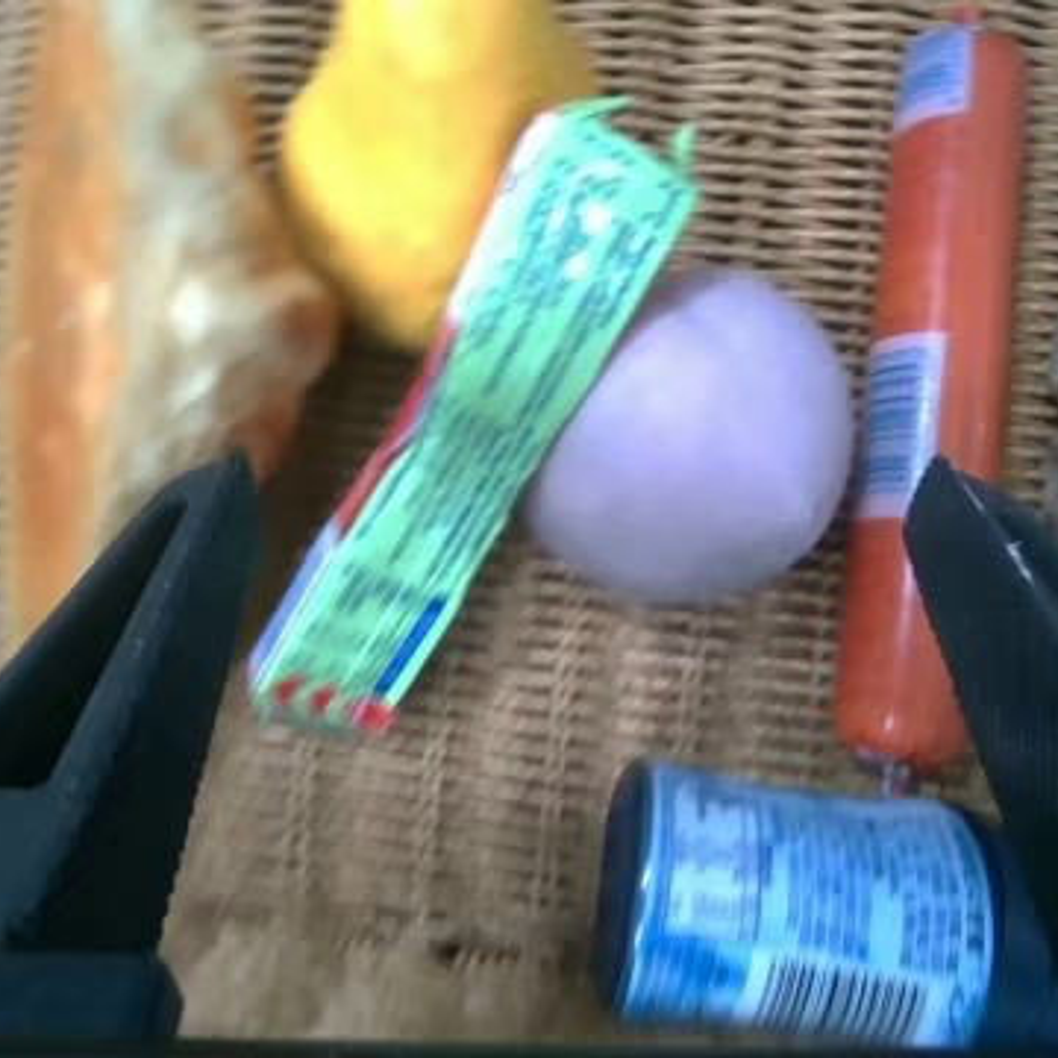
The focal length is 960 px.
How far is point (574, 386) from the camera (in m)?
0.176
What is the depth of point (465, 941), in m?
0.213
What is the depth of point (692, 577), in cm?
19.3
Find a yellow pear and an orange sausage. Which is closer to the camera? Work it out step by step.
Yellow pear: pixel (442, 72), depth ≈ 15.5 cm
Orange sausage: pixel (950, 218), depth ≈ 20.7 cm
Compare the depths: 15.5 < 20.7
Answer: yellow pear
